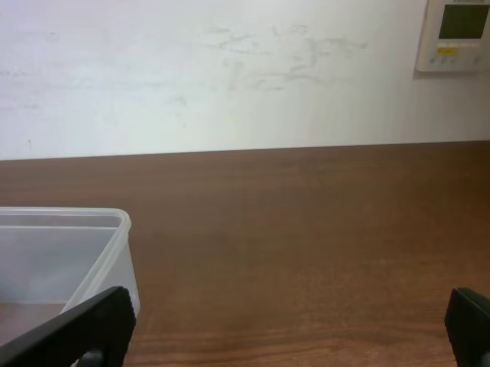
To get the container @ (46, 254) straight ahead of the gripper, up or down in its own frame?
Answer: Down
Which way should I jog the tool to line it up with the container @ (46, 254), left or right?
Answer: Left
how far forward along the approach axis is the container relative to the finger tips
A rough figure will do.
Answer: 0.16 metres
